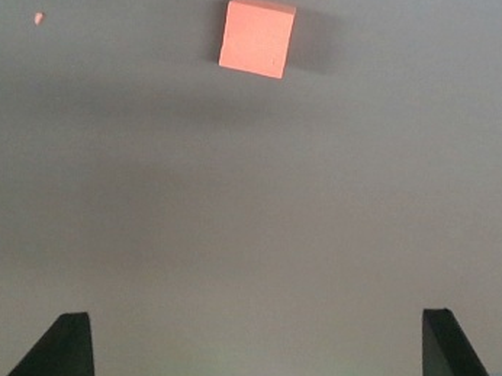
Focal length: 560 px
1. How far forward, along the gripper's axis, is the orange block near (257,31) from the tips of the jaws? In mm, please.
About 357 mm along the axis.
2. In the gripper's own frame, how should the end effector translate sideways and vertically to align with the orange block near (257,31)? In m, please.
Move 0.02 m left and 0.09 m up.
